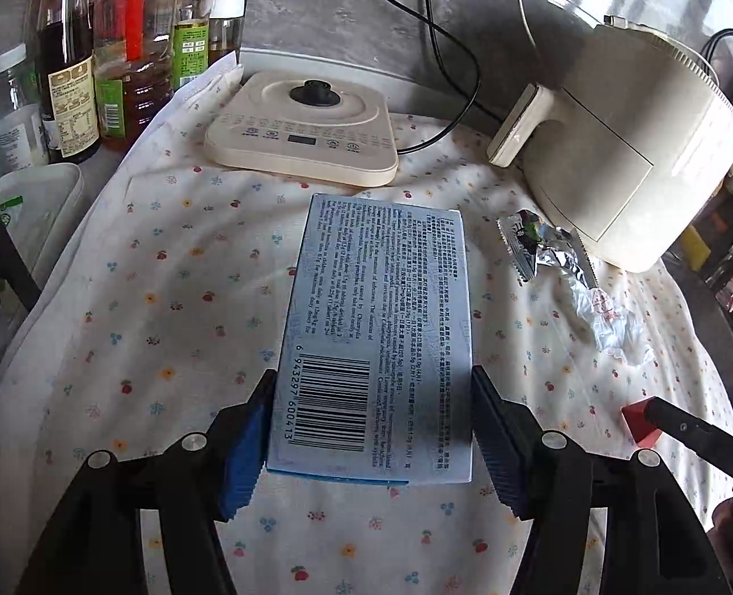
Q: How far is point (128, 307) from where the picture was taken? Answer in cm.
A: 17 cm.
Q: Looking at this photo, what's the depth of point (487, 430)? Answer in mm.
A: 93 mm.
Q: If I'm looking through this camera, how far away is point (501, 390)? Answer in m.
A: 0.19 m.
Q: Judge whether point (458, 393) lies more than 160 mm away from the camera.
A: No.
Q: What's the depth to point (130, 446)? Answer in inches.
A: 5 in.
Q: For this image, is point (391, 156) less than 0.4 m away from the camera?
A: Yes.
